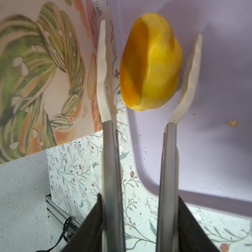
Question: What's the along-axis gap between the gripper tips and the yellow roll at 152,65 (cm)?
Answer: 5.0 cm.

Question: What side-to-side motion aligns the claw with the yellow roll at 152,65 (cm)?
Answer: Right: 1.0 cm.

